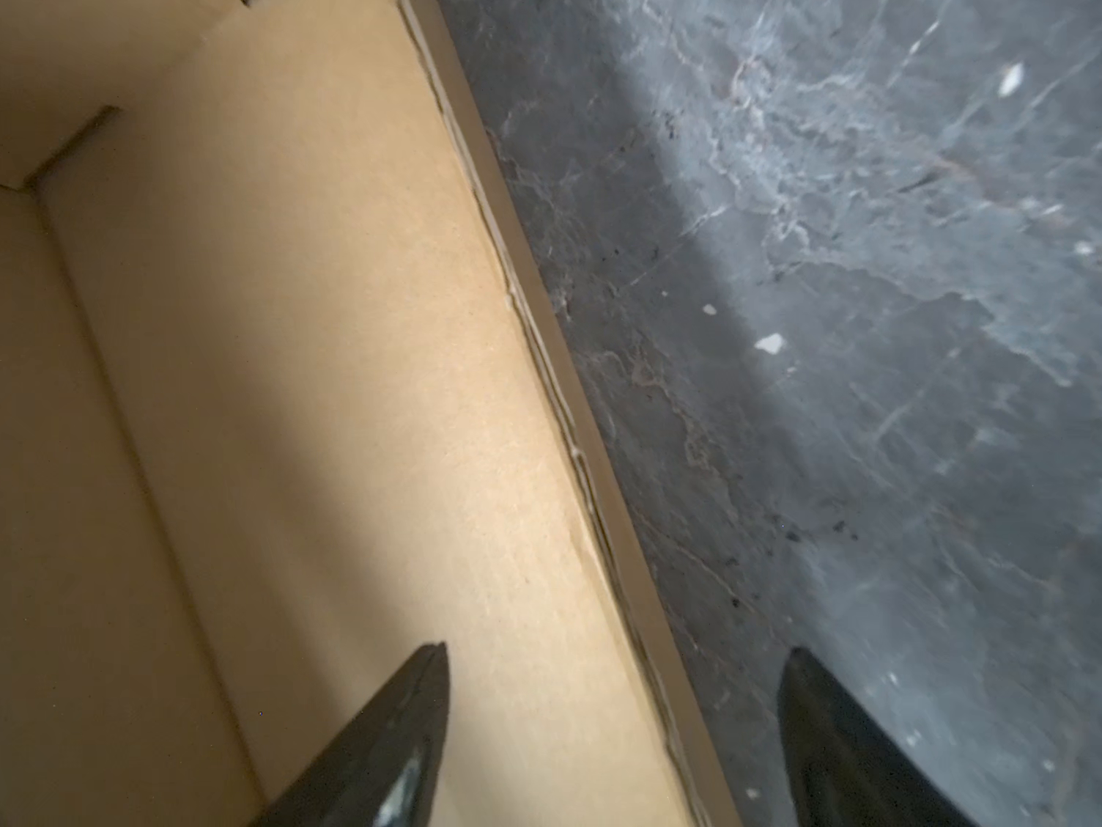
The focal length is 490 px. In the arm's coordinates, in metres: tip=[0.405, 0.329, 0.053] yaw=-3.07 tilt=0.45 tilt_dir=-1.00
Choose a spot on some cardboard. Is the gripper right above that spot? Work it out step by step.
Cardboard: pixel (319, 379)
Where the gripper would land: (637, 587)
Error right in the image ≈ -0.097 m
Error up in the image ≈ 0.049 m
Image right, in the arm's axes = (cos(yaw), sin(yaw)) = (cos(-3.07), sin(-3.07)) = (-0.997, -0.072)
Image up, in the arm's axes = (-sin(yaw), cos(yaw)) = (0.072, -0.997)
Move = error right · image right + error up · image up = -0.097 · (-0.997, -0.072) + 0.049 · (0.072, -0.997) = (0.100, -0.042) m
Goal = tip + move = (0.405, 0.329) + (0.100, -0.042) = (0.505, 0.287) m
Length of the move = √(0.100² + (-0.042)²) = 0.108 m
Lined up (within 0.02 m)? 0.108 ≥ 0.02, so no
